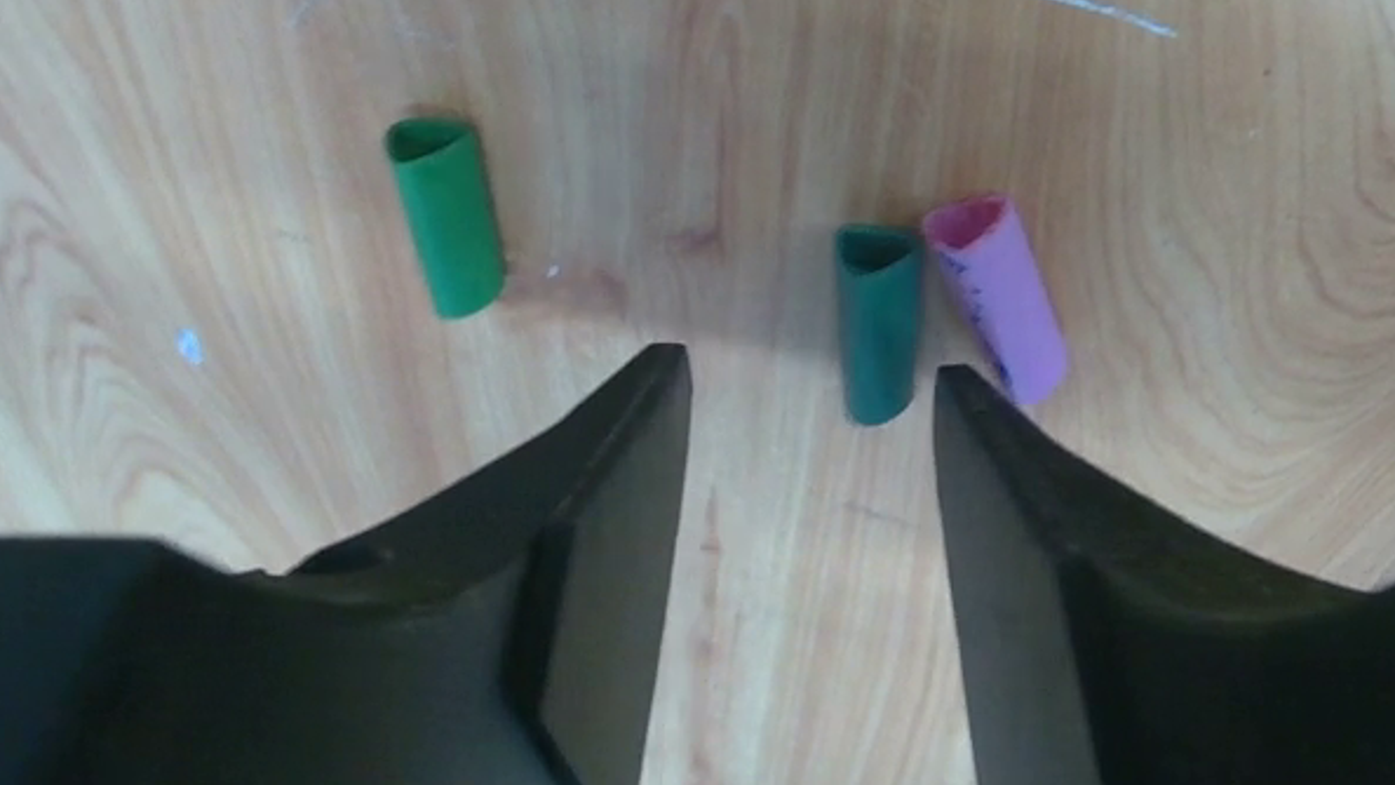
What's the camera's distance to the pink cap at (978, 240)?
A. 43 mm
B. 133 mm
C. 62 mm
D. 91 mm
B. 133 mm
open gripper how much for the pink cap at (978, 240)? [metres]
0.012 m.
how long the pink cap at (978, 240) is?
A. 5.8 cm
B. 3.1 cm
B. 3.1 cm
